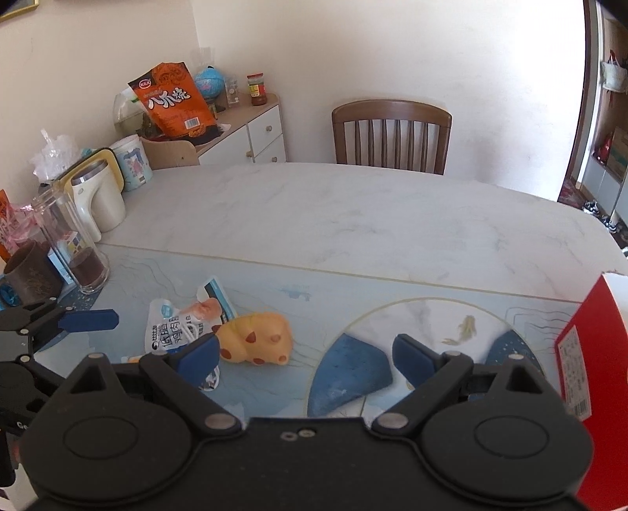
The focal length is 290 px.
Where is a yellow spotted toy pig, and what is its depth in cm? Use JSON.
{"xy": [257, 338], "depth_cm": 24.3}
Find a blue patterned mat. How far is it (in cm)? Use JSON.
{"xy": [165, 267], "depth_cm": 39.2}
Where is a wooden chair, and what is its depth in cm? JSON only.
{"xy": [393, 134], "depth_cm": 100.5}
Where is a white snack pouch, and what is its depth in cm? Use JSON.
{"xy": [173, 330], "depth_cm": 29.2}
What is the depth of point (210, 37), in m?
0.907
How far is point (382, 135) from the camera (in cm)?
101.5
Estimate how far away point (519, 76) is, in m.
0.689
